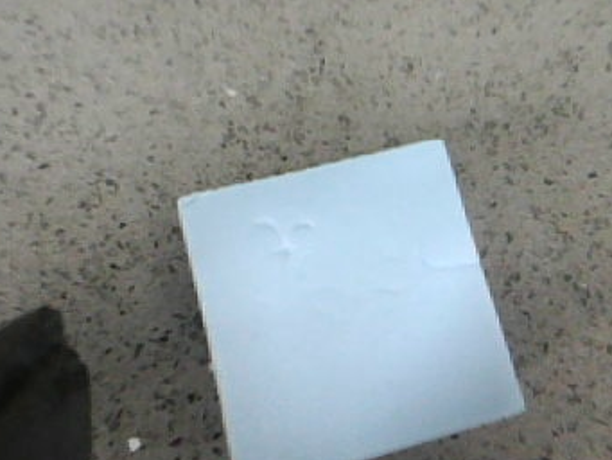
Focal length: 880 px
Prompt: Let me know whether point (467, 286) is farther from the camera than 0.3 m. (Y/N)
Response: N

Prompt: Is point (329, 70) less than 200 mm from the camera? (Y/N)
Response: N

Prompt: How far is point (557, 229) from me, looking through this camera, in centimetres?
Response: 24.7 cm or so.

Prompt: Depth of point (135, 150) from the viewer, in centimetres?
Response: Roughly 24.8 cm.

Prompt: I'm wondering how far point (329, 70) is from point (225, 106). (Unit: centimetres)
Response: Straight line: 3.2 cm.

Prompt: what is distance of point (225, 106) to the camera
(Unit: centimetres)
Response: Its depth is about 25.2 cm.

